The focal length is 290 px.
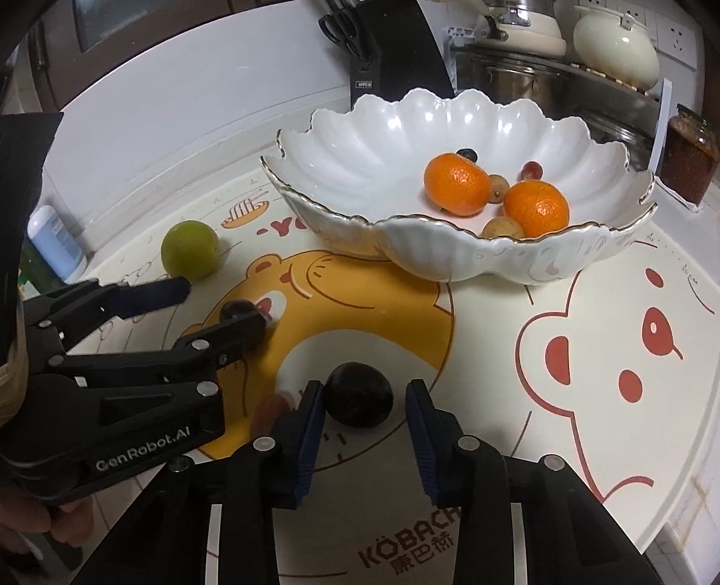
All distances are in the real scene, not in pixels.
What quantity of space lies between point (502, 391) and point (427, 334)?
4.9 cm

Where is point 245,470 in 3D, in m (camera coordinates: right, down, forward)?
(-0.031, 0.046, 0.063)

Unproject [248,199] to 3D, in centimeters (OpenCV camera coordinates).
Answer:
(-12.2, -10.4, 29.4)

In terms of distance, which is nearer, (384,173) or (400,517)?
(400,517)

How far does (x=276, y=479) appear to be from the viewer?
0.213ft

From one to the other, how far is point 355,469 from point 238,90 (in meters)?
0.494

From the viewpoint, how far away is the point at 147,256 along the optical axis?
26.6cm

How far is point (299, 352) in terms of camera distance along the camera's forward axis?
153 millimetres

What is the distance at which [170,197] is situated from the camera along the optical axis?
14.78 inches

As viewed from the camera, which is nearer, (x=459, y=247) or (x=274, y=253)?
(x=459, y=247)

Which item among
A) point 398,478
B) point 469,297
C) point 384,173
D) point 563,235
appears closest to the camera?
point 563,235

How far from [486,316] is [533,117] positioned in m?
0.240

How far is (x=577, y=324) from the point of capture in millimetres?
134

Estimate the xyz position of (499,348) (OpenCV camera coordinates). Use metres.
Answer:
(0.071, 0.028, 0.135)

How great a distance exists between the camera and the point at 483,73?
0.374 metres

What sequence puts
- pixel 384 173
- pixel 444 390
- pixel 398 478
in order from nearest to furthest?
pixel 398 478, pixel 444 390, pixel 384 173

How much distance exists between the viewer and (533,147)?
232 mm

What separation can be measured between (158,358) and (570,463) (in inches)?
6.90

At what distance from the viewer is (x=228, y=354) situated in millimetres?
121

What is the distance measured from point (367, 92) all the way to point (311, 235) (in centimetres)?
29.8

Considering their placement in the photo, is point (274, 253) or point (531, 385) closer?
point (531, 385)

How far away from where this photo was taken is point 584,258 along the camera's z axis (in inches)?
3.85

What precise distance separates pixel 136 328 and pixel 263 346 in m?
0.136
